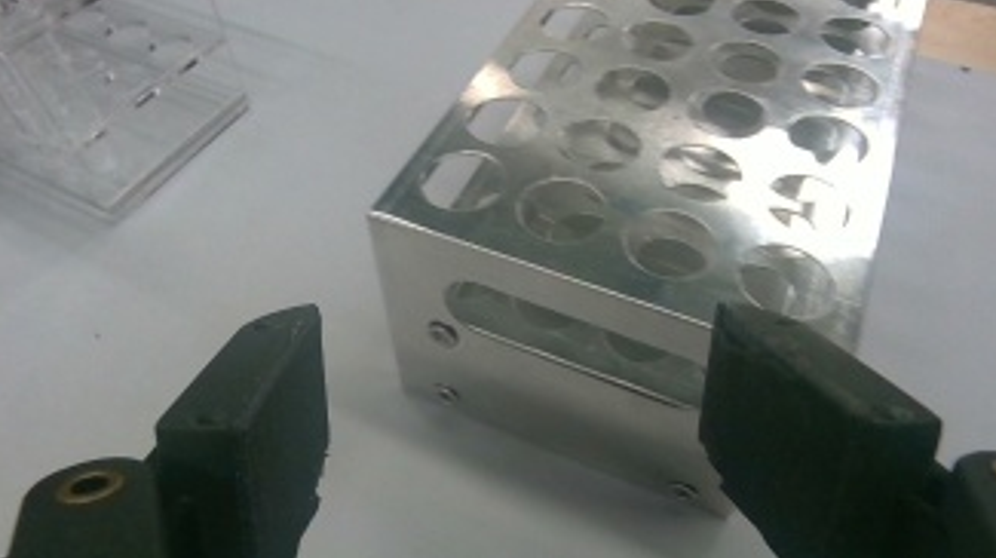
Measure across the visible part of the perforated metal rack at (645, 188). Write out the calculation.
True span ≈ 10.2 cm
Edges: (402, 169), (871, 262)
Span in the image = sqrt((871 - 402)^2 + (262 - 169)^2) = 478 px
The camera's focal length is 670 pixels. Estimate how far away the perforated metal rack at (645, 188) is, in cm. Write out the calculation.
Depth = focal length * true span / span in the image = 670 * 10.2 / 478 = 14.3 cm
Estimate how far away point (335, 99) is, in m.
0.29
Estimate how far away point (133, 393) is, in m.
0.21
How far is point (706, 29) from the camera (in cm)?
18.1
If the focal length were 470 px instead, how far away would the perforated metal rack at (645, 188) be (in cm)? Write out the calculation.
Depth = focal length * true span / span in the image = 470 * 10.2 / 478 = 10.0 cm
